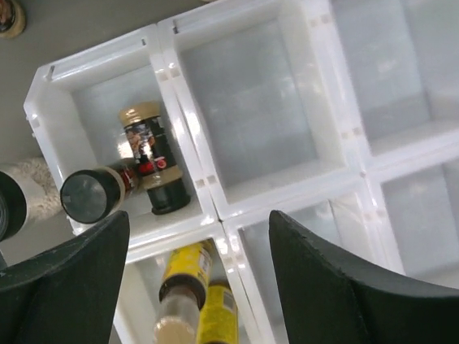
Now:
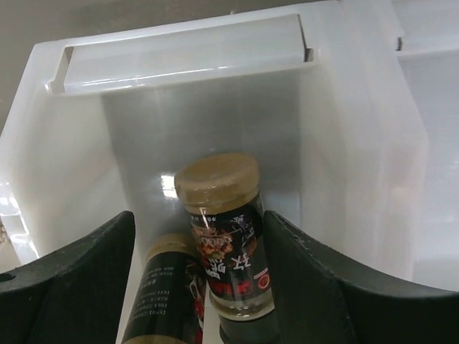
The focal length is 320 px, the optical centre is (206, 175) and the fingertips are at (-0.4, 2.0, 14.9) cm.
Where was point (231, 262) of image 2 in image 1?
[141, 150]
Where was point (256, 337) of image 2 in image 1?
[165, 198]
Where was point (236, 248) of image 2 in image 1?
[143, 142]
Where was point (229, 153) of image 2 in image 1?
[137, 105]
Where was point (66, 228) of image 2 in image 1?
[59, 135]
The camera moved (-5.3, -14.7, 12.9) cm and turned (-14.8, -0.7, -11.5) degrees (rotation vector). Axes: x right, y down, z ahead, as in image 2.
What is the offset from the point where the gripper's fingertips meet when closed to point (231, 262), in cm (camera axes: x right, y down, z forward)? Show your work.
Same point in image 1: (141, 150)
Lens distortion: small
Corrected for the turn = (141, 150) rotated by (14.8, 0.7, 11.5) degrees = (156, 51)
Shift in y = 51 - 262 = -211 px
Pixels from centre = 51 - 175 = -124 px
Depth = (focal length × move down - pixels from centre × move ahead) / shift = (320 × (-14.7) - (-124) × 12.9) / (-211) = (-4704 - (-1599.6)) / (-211) = -3104.4 / (-211) = 14.7 cm
Right of the camera = (x - centre x) × depth / focal length = (231 - 206) × 14.7 / 320 = 1.1 cm
Down from the camera = (y - centre y) × depth / focal length = (262 - 175) × 14.7 / 320 = 4.0 cm
From the fingertips = (right, down, depth) - fingertips = (1.1, 4.0, 14.7) - (-0.4, 2.0, 14.9) = (1.5, 2.0, -0.2) cm
Between the fingers? maybe
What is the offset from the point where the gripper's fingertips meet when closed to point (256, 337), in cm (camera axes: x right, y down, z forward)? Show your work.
Same point in image 1: (165, 198)
Lens distortion: small
Corrected for the turn = (165, 198) rotated by (14.8, 0.7, 11.5) degrees = (173, 107)
Shift in y = 107 - 337 = -230 px
Pixels from centre = 107 - 175 = -68 px
Depth = (focal length × move down - pixels from centre × move ahead) / shift = (320 × (-14.7) - (-68) × 12.9) / (-230) = (-4704 - (-877.2)) / (-230) = -3826.8 / (-230) = 16.6 cm
Right of the camera = (x - centre x) × depth / focal length = (256 - 206) × 16.6 / 320 = 2.6 cm
Down from the camera = (y - centre y) × depth / focal length = (337 - 175) × 16.6 / 320 = 8.4 cm
From the fingertips = (right, down, depth) - fingertips = (2.6, 8.4, 16.6) - (-0.4, 2.0, 14.9) = (3.0, 6.4, 1.7) cm
Between the fingers? no
